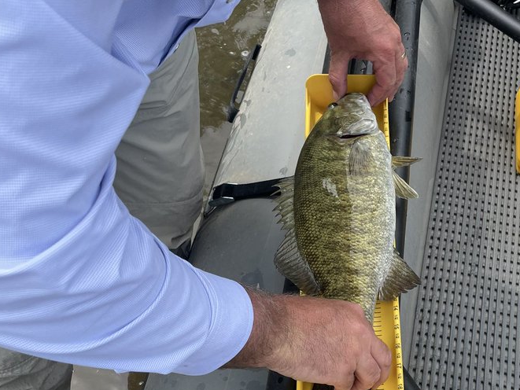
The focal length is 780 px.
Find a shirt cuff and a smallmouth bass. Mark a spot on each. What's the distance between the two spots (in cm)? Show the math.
Shirt cuff: at (221, 326), depth ≈ 81.4 cm
Smallmouth bass: at (344, 229), depth ≈ 108.7 cm
Gap in the image plane ≈ 17.8 cm
Depth gap = 108.7 - 81.4 = 27.3 cm
Distance = sqrt(gap in the image plane^2 + depth gap^2) = sqrt(17.8^2 + 27.3^2) = 32.6 cm
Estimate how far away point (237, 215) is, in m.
1.281
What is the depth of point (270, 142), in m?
1.380
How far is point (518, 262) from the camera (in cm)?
150.6
